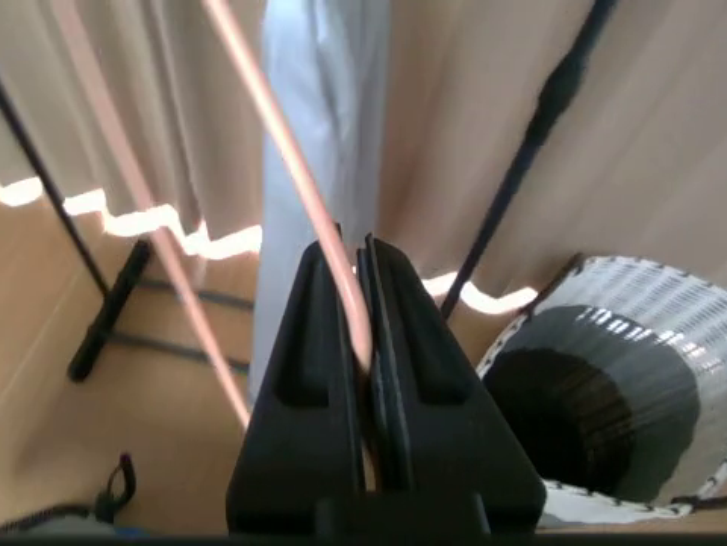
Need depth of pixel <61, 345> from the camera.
105.3 cm
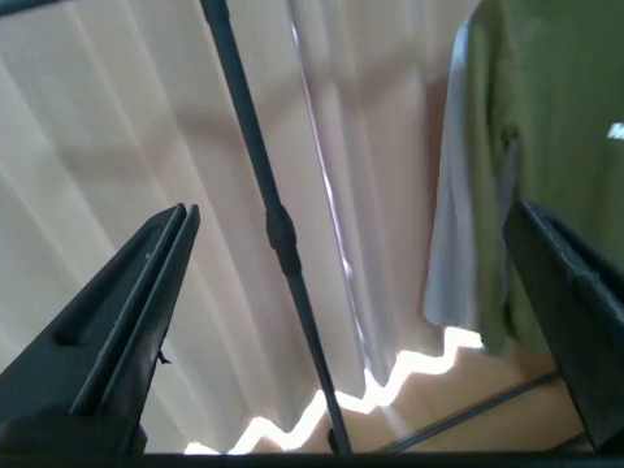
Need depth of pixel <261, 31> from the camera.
60.5 cm
